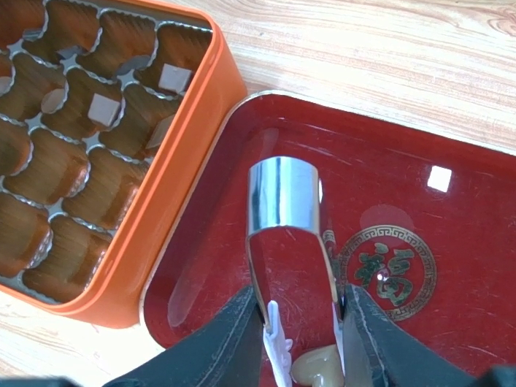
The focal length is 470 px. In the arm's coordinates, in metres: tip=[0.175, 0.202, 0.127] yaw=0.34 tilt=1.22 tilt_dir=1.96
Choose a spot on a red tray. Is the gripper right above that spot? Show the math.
Red tray: pixel (509, 237)
Where the gripper would land: (334, 346)
Error right in the image ~ 0.098 m
Error up in the image ~ 0.055 m
Image right, in the arm's axes = (cos(yaw), sin(yaw)) = (cos(0.34), sin(0.34)) = (0.943, 0.333)
Image up, in the arm's axes = (-sin(yaw), cos(yaw)) = (-0.333, 0.943)
Move = error right * image right + error up * image up = 0.098 * (0.943, 0.333) + 0.055 * (-0.333, 0.943) = (0.074, 0.084) m
Target = tip + move = (0.175, 0.202) + (0.074, 0.084) = (0.249, 0.286) m
Length of the move = sqrt(0.074**2 + 0.084**2) = 0.112 m
Lined up (within 0.02 m)? 0.112 >= 0.02, so no
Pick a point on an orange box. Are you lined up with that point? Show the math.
Orange box: pixel (25, 191)
Where the gripper would land: (334, 346)
Error right in the image ~ -0.174 m
Error up in the image ~ 0.088 m
Image right, in the arm's axes = (cos(yaw), sin(yaw)) = (cos(0.34), sin(0.34)) = (0.943, 0.333)
Image up, in the arm's axes = (-sin(yaw), cos(yaw)) = (-0.333, 0.943)
Move = error right * image right + error up * image up = -0.174 * (0.943, 0.333) + 0.088 * (-0.333, 0.943) = (-0.193, 0.025) m
Target = tip + move = (0.175, 0.202) + (-0.193, 0.025) = (-0.018, 0.227) m
Length of the move = sqrt((-0.193)**2 + 0.025**2) = 0.195 m
Lined up (within 0.02 m)? 0.195 >= 0.02, so no
